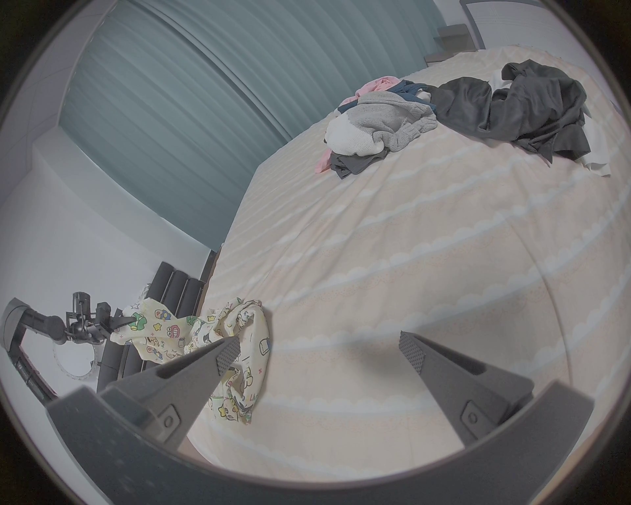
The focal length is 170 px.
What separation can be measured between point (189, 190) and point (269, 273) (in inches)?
69.42

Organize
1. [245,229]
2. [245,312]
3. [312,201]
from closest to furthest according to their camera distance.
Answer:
[245,312]
[312,201]
[245,229]

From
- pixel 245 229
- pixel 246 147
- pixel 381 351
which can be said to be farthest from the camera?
pixel 246 147

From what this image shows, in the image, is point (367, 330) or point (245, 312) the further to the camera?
point (245, 312)

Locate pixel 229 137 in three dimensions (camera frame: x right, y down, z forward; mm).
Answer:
(-709, -952, 1156)

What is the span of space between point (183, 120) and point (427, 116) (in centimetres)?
167.7

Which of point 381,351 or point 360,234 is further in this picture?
point 360,234

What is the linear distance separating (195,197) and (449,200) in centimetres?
202.7

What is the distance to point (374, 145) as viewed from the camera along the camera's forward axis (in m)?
0.304

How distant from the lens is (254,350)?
0.226 meters

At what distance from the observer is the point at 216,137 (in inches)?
44.40

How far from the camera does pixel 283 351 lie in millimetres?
222

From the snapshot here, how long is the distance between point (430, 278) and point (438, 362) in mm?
133

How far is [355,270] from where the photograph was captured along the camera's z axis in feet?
0.741

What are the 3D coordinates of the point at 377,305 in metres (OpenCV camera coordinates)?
(0.071, 0.061, 0.185)

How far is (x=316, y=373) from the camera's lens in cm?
17.9

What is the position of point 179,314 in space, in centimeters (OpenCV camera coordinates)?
(-137.1, 62.5, 137.8)

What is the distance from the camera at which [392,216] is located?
0.235 m

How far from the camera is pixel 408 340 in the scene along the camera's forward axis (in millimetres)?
81

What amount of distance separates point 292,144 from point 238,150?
2.165 feet

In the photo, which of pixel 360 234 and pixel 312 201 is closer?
pixel 360 234

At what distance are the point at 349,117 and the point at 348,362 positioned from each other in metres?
0.442

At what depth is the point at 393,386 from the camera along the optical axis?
0.421ft
